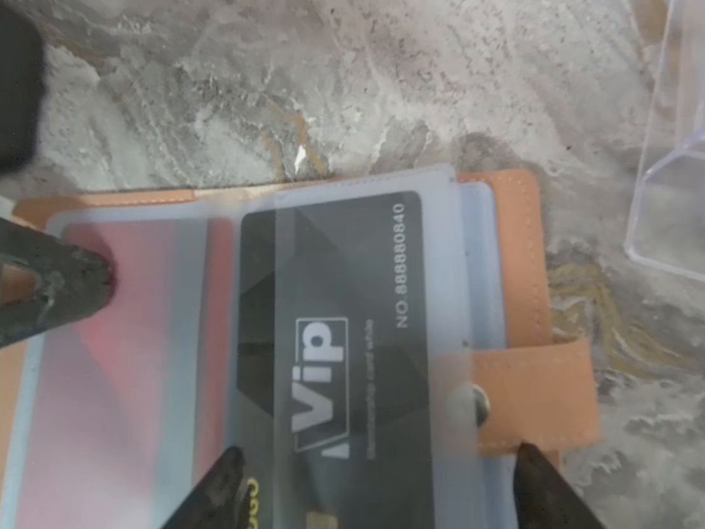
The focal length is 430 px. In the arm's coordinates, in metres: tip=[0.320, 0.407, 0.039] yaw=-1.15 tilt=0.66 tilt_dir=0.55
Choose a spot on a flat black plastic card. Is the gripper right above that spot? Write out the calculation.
Flat black plastic card: pixel (332, 313)
Where the gripper would land: (387, 469)
Error right in the picture ≈ -0.014 m
Error up in the picture ≈ 0.032 m
Picture right, in the arm's axes = (cos(yaw), sin(yaw)) = (cos(-1.15), sin(-1.15)) = (0.408, -0.913)
Picture up, in the arm's axes = (-sin(yaw), cos(yaw)) = (0.913, 0.408)
Move = error right × picture right + error up × picture up = -0.014 × (0.408, -0.913) + 0.032 × (0.913, 0.408) = (0.024, 0.026) m
New position = tip + move = (0.320, 0.407) + (0.024, 0.026) = (0.344, 0.433) m
Length of the move = √(0.024² + 0.026²) = 0.035 m
Lined up (within 0.02 m)? 0.035 ≥ 0.02, so no
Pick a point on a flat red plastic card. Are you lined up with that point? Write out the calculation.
Flat red plastic card: pixel (112, 413)
Where the gripper would land: (387, 469)
Error right in the picture ≈ -0.076 m
Error up in the picture ≈ 0.006 m
Picture right, in the arm's axes = (cos(yaw), sin(yaw)) = (cos(-1.15), sin(-1.15)) = (0.408, -0.913)
Picture up, in the arm's axes = (-sin(yaw), cos(yaw)) = (0.913, 0.408)
Move = error right × picture right + error up × picture up = -0.076 × (0.408, -0.913) + 0.006 × (0.913, 0.408) = (-0.026, 0.072) m
New position = tip + move = (0.320, 0.407) + (-0.026, 0.072) = (0.294, 0.479) m
Length of the move = √((-0.026)² + 0.072²) = 0.077 m
Lined up (within 0.02 m)? 0.077 ≥ 0.02, so no
